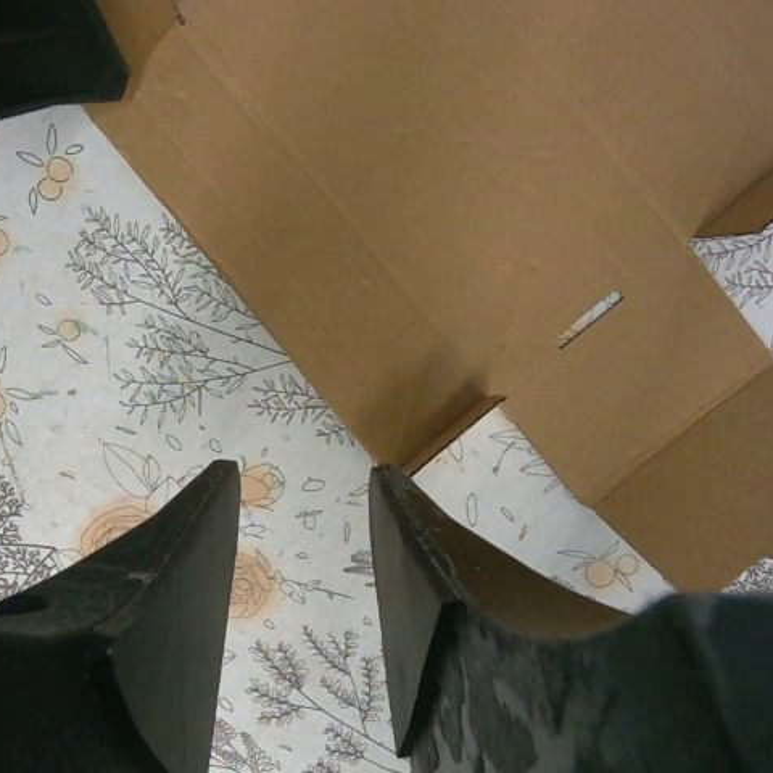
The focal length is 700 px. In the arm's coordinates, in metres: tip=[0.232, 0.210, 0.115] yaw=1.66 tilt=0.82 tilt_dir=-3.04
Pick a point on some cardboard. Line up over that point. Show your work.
Cardboard: pixel (438, 168)
Spot straight below the gripper: (311, 426)
Gap right in the picture: about 0.047 m
Gap up in the picture: about 0.093 m
Picture right, in the arm's axes = (cos(yaw), sin(yaw)) = (cos(1.66), sin(1.66)) = (-0.089, 0.996)
Picture up, in the arm's axes = (-sin(yaw), cos(yaw)) = (-0.996, -0.089)
Move = gap right * picture right + gap up * picture up = 0.047 * (-0.089, 0.996) + 0.093 * (-0.996, -0.089) = (-0.097, 0.039) m
New position = tip + move = (0.232, 0.210) + (-0.097, 0.039) = (0.135, 0.249) m
Distance to move = sqrt((-0.097)^2 + 0.039^2) = 0.105 m
Lined up to begin with (within 0.02 m)? 0.105 >= 0.02, so no
